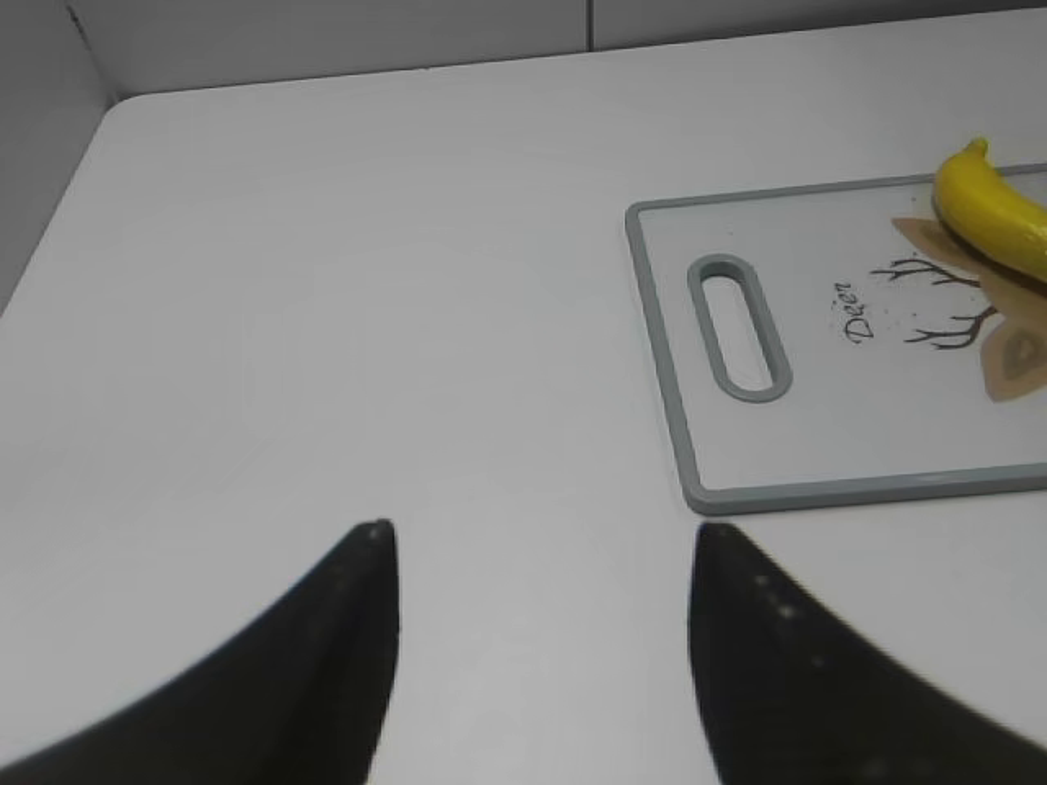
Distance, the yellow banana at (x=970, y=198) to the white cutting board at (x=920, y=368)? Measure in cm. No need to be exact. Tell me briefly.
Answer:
Around 11 centimetres.
